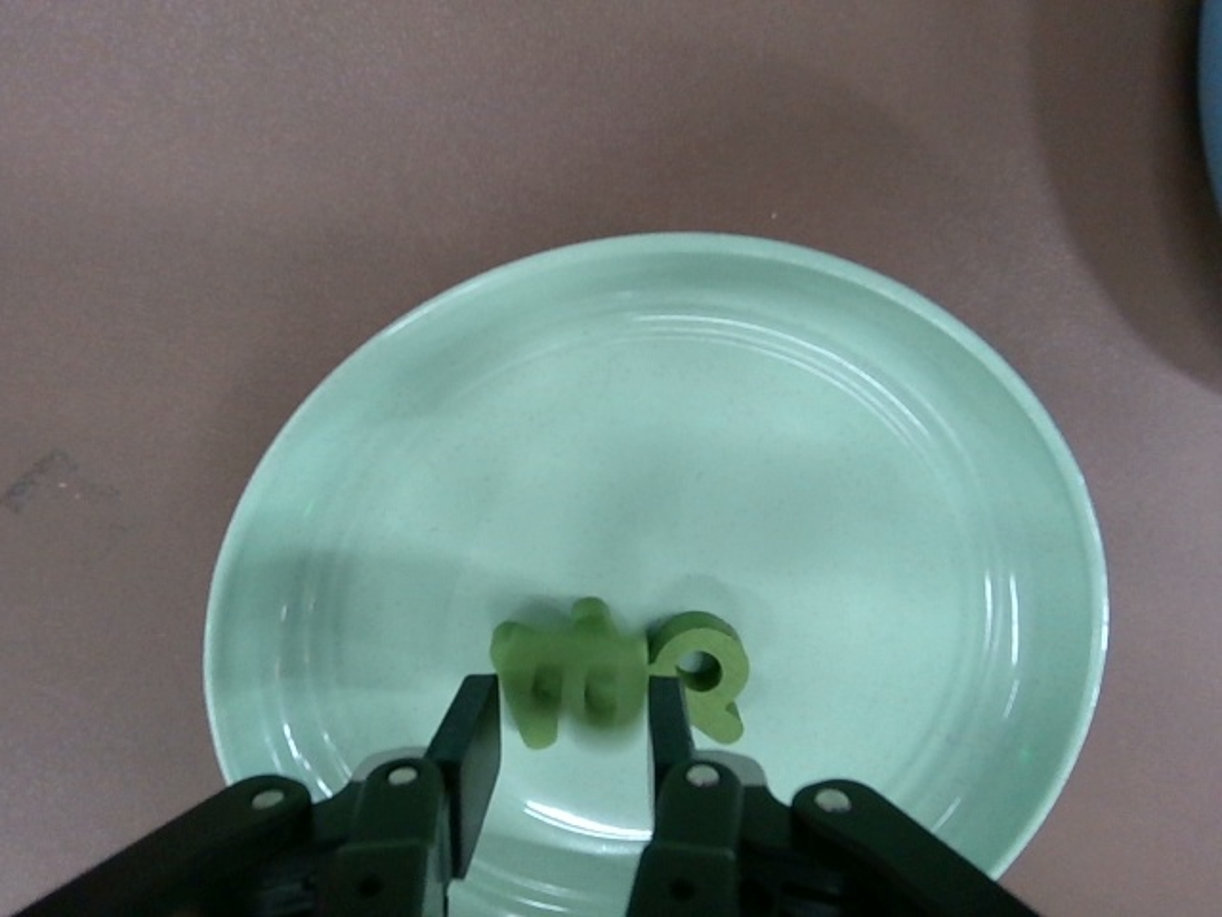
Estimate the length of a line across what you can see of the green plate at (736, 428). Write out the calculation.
Actual size ≈ 17.9 cm
Edge pixels: (250, 484), (1104, 583)
Apparent size = √((1104 - 250)² + (583 - 484)²) = 860 px
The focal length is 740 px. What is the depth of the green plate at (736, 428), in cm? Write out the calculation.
Distance = focal length × actual size / apparent size = 740 × 17.9 / 860 = 15.4 cm
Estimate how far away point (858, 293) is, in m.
0.139
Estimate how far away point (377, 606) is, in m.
0.173
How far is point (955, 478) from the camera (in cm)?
16.9
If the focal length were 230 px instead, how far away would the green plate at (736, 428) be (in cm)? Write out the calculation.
Distance = focal length × actual size / apparent size = 230 × 17.9 / 860 = 4.8 cm
